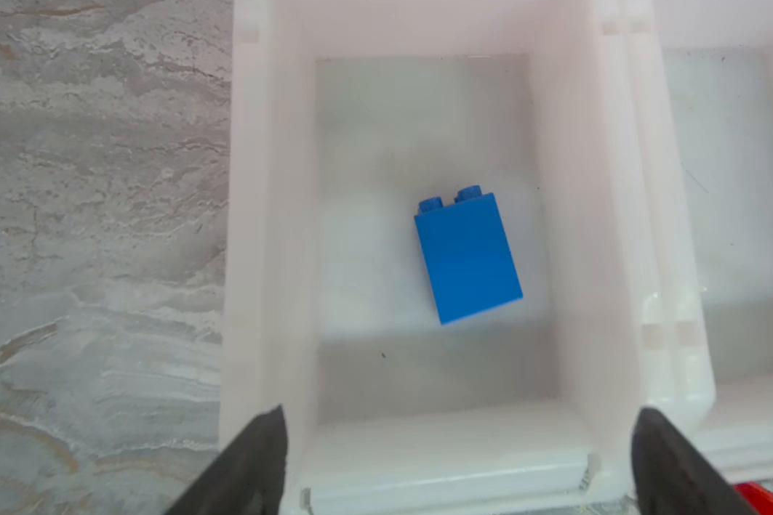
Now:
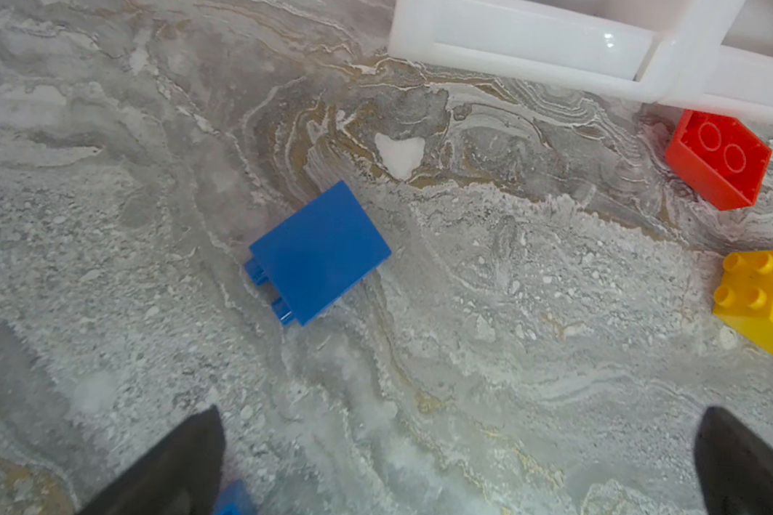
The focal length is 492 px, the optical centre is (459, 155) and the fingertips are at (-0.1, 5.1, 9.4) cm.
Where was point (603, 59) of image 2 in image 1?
[532, 489]
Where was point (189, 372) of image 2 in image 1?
out of view
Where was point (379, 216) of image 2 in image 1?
out of view
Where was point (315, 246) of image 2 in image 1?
out of view
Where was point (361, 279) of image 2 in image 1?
out of view
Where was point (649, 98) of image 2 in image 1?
[607, 499]
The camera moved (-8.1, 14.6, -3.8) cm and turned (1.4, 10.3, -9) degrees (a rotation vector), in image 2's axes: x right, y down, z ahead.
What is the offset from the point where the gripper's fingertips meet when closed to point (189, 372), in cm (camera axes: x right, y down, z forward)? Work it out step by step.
Same point in image 1: out of view, so can't triangulate
Depth by eye ≈ 16.7 cm
Right of the camera ≈ -9.2 cm
Down from the camera ≈ 6.9 cm
Offset = (right, down, depth) - fingertips = (-9.2, 6.9, 16.7) - (-0.1, 5.1, 9.4) = (-9.1, 1.8, 7.3) cm
Between the fingers? no
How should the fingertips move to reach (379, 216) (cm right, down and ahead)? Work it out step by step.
Same point in image 1: out of view, so can't triangulate
Depth by eye ≈ 19.7 cm
Right of the camera = (x - centre x) * depth / focal length = (379 - 459) * 19.7 / 492 = -3.2 cm
Down from the camera = (y - centre y) * depth / focal length = (216 - 155) * 19.7 / 492 = 2.4 cm
Offset = (right, down, depth) - fingertips = (-3.2, 2.4, 19.7) - (-0.1, 5.1, 9.4) = (-3.1, -2.7, 10.3) cm
Between the fingers? no
